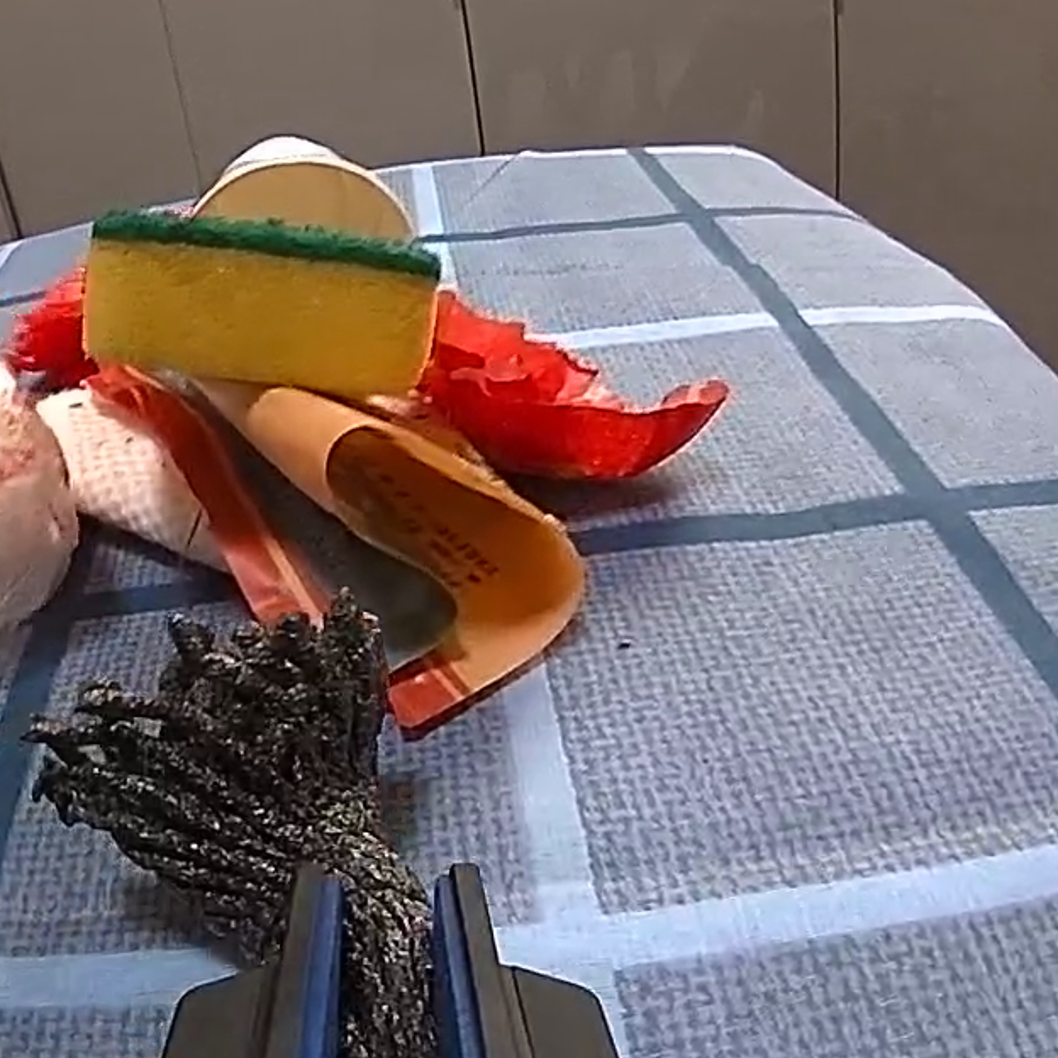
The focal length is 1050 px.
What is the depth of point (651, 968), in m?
0.144
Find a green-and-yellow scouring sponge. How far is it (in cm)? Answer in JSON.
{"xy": [206, 295], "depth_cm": 18.4}
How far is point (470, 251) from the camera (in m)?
0.375
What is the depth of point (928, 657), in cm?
18.3
